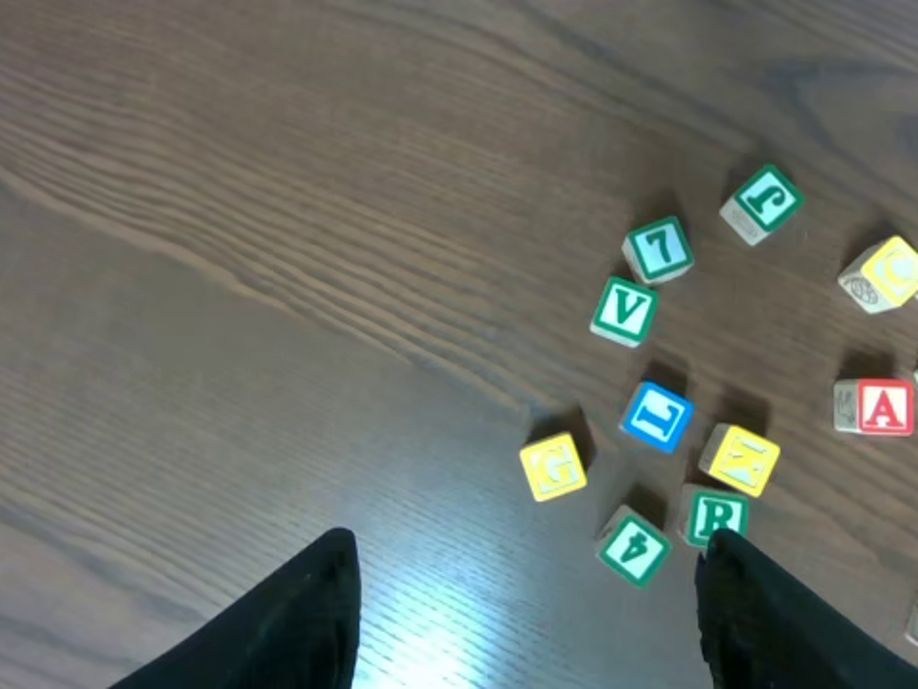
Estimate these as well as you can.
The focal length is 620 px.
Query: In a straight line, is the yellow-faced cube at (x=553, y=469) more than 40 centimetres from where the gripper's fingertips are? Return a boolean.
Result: False
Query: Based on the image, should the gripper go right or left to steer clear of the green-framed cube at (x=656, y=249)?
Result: Left
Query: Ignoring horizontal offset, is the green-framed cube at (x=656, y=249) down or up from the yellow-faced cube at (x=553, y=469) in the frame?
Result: Up
